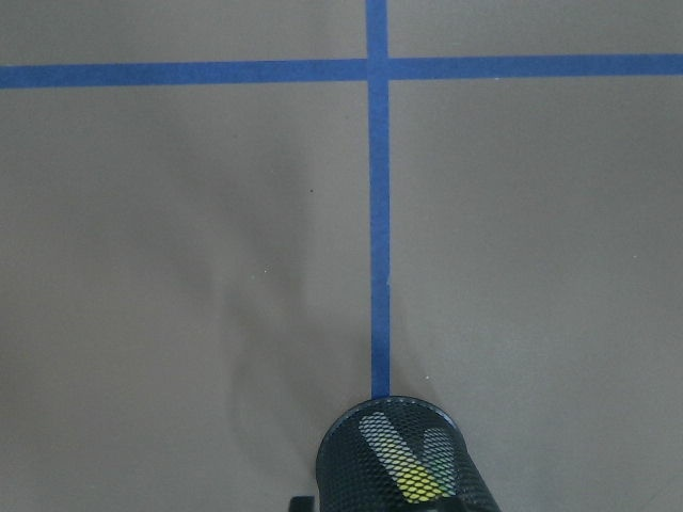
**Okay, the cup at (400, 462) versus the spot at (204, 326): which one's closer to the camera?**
cup at (400, 462)

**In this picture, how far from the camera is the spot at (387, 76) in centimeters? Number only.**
23.8

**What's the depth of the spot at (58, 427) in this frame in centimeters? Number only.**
25.9

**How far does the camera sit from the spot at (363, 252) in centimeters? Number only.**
25.1

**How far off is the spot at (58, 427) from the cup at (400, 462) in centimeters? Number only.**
18.0

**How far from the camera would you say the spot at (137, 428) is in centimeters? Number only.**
26.1

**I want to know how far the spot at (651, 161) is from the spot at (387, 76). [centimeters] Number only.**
14.1

